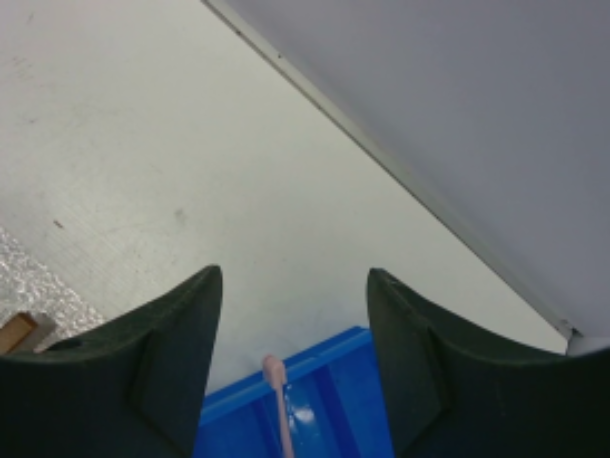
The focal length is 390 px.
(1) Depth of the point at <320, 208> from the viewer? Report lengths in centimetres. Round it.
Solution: 54 cm
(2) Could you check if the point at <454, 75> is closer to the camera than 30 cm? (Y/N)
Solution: N
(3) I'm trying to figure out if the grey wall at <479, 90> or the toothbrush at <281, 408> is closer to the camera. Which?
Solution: the toothbrush
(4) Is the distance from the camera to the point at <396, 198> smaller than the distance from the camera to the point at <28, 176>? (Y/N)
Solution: N
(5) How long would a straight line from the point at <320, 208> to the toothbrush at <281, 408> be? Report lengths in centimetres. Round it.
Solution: 26 cm
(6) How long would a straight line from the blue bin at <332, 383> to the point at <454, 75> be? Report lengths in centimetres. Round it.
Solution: 40 cm
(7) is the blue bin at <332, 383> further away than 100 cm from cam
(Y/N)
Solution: N
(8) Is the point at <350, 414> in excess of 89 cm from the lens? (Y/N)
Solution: N
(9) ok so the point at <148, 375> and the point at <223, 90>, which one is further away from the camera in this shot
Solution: the point at <223, 90>
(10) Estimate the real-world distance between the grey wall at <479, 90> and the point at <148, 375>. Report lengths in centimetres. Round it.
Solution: 50 cm
